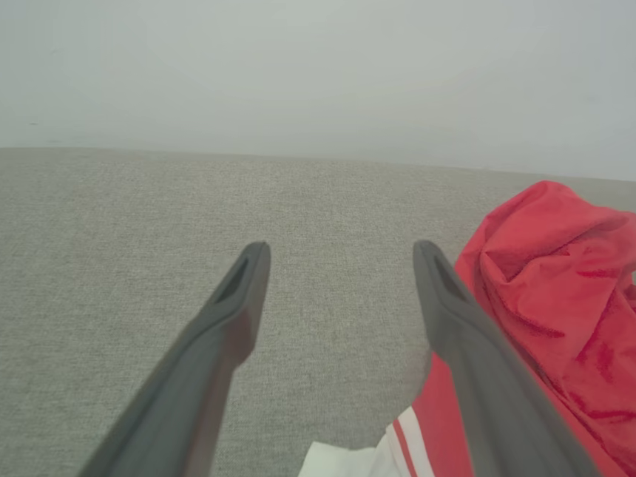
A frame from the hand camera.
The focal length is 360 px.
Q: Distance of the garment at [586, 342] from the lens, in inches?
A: Approx. 9 in
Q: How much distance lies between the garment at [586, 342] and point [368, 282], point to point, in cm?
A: Approx. 15 cm
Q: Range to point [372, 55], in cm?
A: Approx. 53 cm
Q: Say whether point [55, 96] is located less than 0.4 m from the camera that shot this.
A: No
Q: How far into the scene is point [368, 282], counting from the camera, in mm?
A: Approx. 271 mm
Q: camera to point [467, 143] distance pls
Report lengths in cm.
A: Approx. 62 cm
